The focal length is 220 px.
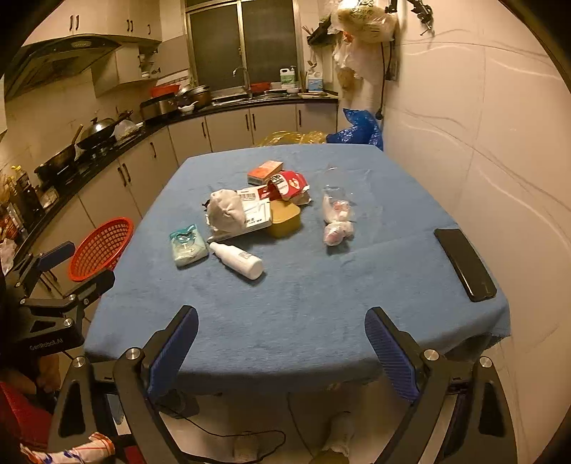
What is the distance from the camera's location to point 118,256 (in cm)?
35.0

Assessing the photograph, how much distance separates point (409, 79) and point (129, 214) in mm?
1579

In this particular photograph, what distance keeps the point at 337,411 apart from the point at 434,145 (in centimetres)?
103.7

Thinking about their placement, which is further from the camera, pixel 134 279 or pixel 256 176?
pixel 256 176

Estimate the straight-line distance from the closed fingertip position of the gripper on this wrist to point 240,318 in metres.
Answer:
0.146

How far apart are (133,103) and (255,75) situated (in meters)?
1.319

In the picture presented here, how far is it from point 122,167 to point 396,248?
4.610ft

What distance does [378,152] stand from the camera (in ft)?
2.163

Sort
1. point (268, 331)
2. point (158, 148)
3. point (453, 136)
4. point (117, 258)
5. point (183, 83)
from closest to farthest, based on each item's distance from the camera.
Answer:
point (268, 331), point (117, 258), point (453, 136), point (158, 148), point (183, 83)

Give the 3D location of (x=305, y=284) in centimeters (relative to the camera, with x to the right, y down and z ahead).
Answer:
(3.2, 5.1, 29.0)

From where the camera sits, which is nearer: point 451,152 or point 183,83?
point 451,152

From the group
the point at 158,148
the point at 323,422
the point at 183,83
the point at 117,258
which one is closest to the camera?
the point at 117,258

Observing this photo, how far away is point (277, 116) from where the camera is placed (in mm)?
1531

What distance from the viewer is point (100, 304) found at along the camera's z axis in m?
0.264

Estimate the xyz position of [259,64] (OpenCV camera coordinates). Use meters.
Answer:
(-0.216, -1.831, 1.637)

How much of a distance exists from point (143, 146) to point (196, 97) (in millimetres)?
826

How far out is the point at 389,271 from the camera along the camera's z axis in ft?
0.963

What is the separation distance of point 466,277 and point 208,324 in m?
0.392

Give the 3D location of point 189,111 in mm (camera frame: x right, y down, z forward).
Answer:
(-804, -1180, 1535)

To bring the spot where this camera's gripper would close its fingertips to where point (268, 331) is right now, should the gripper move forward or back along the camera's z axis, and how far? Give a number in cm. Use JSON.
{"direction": "forward", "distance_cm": 11.3}

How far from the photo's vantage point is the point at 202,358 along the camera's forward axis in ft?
0.709

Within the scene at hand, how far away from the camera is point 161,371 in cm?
6.7

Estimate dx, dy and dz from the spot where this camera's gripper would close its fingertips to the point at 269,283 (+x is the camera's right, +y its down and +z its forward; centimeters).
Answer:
(-1.7, 1.5, 16.5)

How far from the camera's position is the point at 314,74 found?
1.580 m

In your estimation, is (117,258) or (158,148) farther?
(158,148)

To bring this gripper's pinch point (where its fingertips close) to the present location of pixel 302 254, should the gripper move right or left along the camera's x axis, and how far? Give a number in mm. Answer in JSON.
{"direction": "right", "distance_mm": 32}

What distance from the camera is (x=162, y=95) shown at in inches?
50.65
